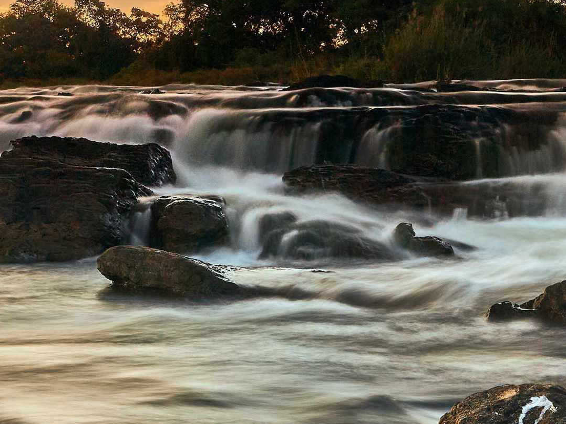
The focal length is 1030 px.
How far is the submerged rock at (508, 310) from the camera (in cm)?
758.2
